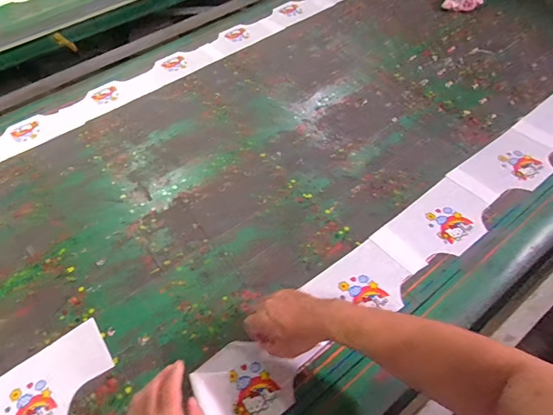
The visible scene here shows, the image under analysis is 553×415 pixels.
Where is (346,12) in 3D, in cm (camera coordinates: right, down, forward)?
(23.3, -65.4, 125.2)

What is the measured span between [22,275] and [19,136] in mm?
446

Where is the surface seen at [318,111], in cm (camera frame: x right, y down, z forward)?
(11.3, -25.9, 101.3)

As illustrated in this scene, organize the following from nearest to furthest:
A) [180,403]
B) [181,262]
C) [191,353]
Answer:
1. [180,403]
2. [191,353]
3. [181,262]

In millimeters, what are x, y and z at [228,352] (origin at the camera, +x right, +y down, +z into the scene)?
(-84, 249, 646)

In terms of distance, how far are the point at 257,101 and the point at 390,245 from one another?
1.792 ft

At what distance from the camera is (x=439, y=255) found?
747 mm

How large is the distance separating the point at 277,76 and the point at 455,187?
0.580 meters

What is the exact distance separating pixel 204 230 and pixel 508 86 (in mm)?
895

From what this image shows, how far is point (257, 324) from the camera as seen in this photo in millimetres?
582

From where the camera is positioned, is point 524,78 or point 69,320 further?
point 524,78

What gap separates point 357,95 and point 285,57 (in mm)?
288

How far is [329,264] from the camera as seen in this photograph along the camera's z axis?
0.750 m

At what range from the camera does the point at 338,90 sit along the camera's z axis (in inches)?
41.43

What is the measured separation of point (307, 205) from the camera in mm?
828

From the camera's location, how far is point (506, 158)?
873 mm

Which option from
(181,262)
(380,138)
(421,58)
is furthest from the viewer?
(421,58)

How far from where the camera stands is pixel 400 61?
3.676ft

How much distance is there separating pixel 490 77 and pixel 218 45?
31.84 inches

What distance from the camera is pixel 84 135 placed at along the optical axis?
3.230 ft

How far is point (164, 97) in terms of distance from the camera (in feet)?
3.458

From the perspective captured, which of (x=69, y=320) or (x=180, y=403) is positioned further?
(x=69, y=320)

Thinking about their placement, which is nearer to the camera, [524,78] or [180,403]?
[180,403]
